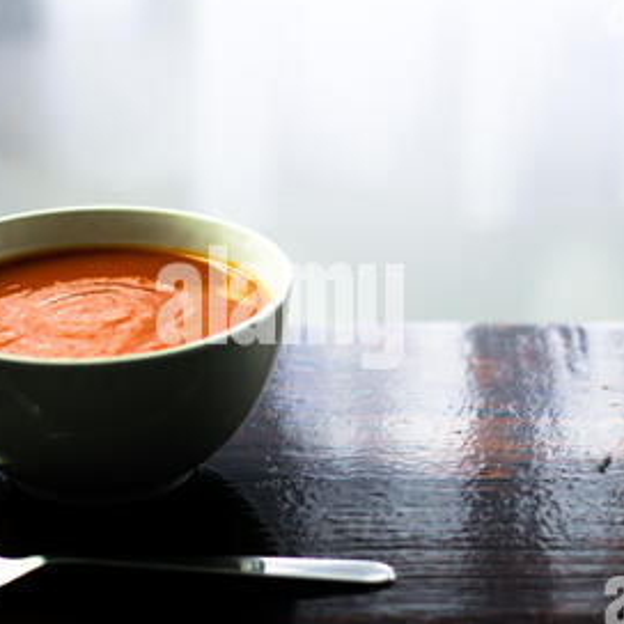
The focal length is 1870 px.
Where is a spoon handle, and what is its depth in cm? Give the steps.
Position in the image: (258, 570)
Endpoints: (51, 560), (391, 574)
Span in pixels = sqrt((391 - 51)^2 + (574 - 560)^2) = 340 px
Real span: about 11.4 cm
Distance from the camera = focal length * real span / span in pixels = 1870 * 11.4 / 340 = 62.7 cm
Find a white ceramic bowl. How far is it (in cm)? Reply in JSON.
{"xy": [92, 395], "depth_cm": 61.1}
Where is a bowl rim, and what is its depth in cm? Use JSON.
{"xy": [90, 361], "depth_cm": 60.6}
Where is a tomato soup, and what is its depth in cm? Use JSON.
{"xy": [95, 301], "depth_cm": 67.8}
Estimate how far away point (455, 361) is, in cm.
79.4
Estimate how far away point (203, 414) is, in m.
0.632
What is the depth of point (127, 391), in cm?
61.2
